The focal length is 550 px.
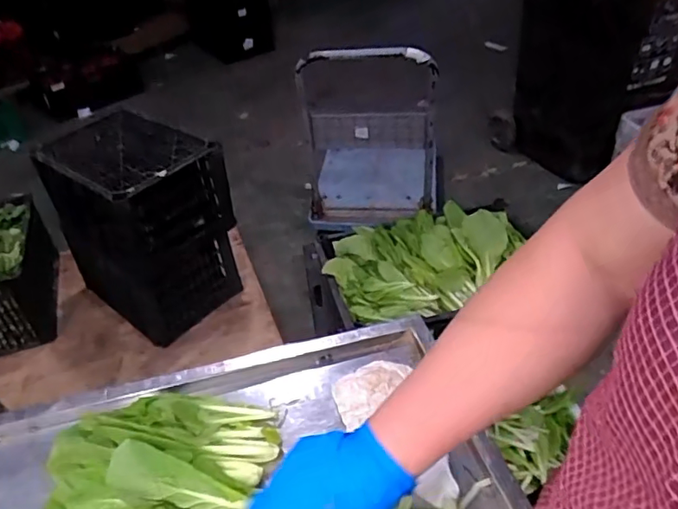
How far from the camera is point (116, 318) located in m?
1.529

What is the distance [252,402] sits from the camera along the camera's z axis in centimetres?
64.1

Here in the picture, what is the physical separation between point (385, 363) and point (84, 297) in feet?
4.121

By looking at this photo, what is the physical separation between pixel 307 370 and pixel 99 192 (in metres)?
0.763

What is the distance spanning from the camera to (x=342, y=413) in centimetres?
60.1

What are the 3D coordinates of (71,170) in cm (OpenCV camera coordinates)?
(-61.9, -19.3, 122.1)

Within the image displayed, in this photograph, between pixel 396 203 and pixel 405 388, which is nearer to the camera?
pixel 405 388

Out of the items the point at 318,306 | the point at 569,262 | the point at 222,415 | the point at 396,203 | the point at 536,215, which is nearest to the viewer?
the point at 569,262

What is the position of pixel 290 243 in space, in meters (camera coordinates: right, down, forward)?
(-0.170, -0.037, 1.873)

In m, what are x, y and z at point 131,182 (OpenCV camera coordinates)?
(-0.469, -0.163, 1.200)

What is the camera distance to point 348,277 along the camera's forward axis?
107.7 centimetres

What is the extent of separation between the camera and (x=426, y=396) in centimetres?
41.2

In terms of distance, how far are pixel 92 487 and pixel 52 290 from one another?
1.215 m

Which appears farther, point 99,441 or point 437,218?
point 437,218

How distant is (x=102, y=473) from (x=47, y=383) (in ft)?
3.393

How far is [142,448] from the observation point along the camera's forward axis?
514 millimetres

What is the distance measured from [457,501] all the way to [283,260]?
1.364 meters

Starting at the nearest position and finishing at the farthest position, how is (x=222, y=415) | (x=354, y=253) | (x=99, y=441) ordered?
(x=99, y=441) → (x=222, y=415) → (x=354, y=253)

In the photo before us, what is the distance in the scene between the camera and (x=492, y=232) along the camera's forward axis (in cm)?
110.4

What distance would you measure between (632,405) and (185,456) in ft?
1.309

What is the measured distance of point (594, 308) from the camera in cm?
39.6

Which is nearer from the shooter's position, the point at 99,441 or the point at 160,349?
the point at 99,441

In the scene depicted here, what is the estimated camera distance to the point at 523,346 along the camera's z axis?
1.329 ft
